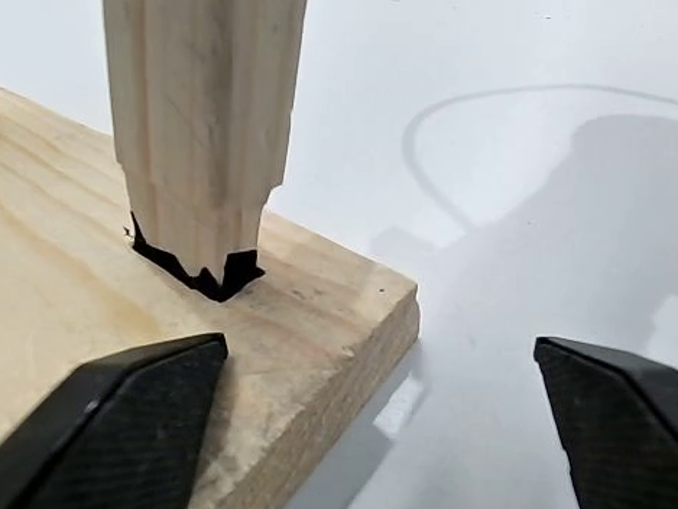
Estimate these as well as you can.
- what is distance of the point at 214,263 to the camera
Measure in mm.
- Roughly 107 mm
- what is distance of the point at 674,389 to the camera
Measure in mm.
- Roughly 57 mm
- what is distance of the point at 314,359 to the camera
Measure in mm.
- Roughly 96 mm
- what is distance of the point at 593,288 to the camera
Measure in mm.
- Roughly 136 mm
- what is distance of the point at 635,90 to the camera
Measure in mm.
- Roughly 220 mm
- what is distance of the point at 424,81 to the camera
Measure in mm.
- Roughly 244 mm
